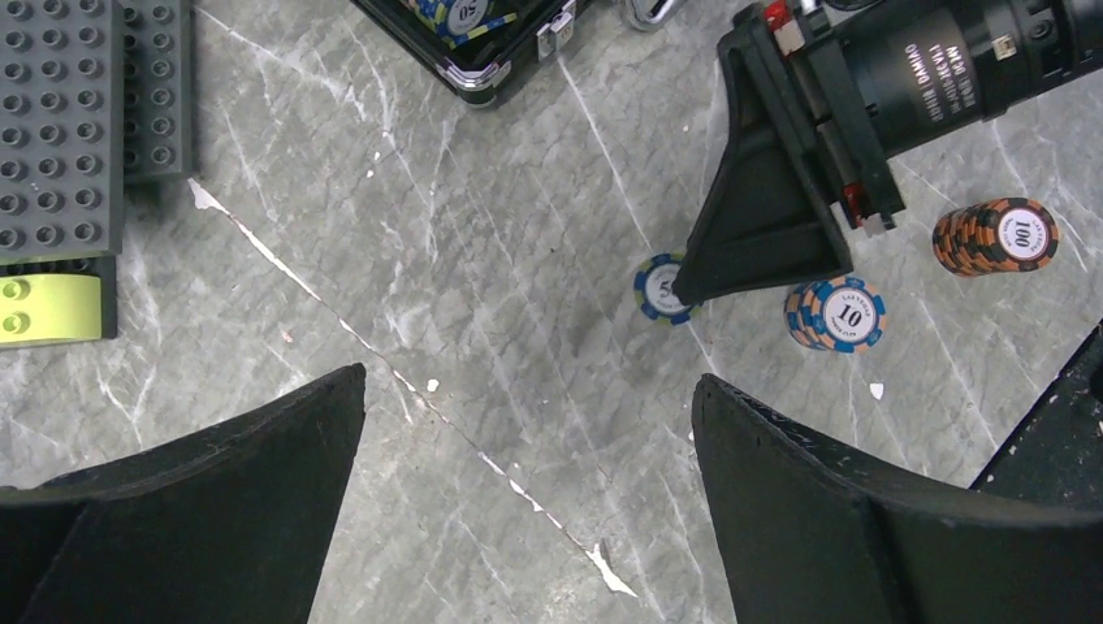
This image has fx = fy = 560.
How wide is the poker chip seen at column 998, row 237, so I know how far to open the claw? 0.04 metres
